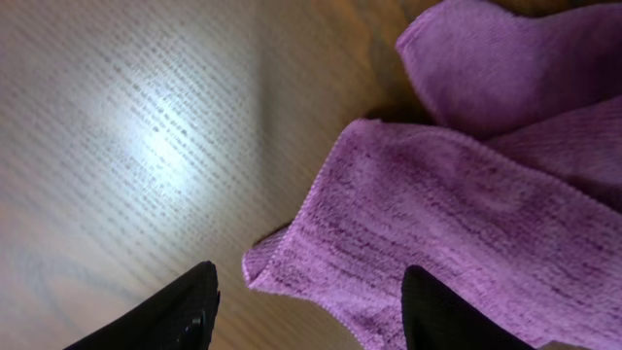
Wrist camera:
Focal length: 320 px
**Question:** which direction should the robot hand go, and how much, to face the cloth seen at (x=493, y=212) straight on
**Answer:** 3.1 inches to the right and 0.0 inches up.

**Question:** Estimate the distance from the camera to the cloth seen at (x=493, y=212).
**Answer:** 5.2 inches.

